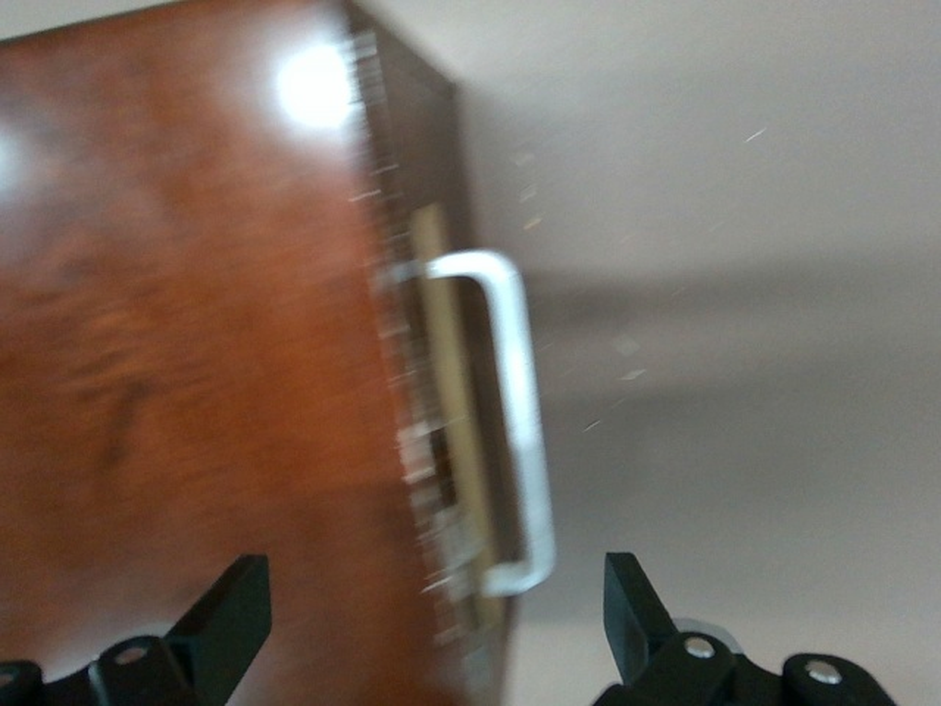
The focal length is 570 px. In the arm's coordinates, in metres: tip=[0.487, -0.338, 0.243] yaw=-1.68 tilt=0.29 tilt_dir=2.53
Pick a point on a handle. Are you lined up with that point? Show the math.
Handle: at (488, 268)
Where the gripper would land: (480, 430)
Offset right in the image ≈ 0.003 m
Offset up in the image ≈ 0.071 m
Image right, in the arm's axes = (cos(yaw), sin(yaw)) = (cos(-1.68), sin(-1.68)) = (-0.109, -0.994)
Image up, in the arm's axes = (-sin(yaw), cos(yaw)) = (0.994, -0.109)
Move = offset right · image right + offset up · image up = 0.003 · (-0.109, -0.994) + 0.071 · (0.994, -0.109) = (0.070, -0.011) m
Target = tip + move = (0.487, -0.338) + (0.070, -0.011) = (0.557, -0.349) m
Length of the move = √(0.070² + (-0.011)²) = 0.071 m
Lined up (within 0.02 m)? 0.071 ≥ 0.02, so no
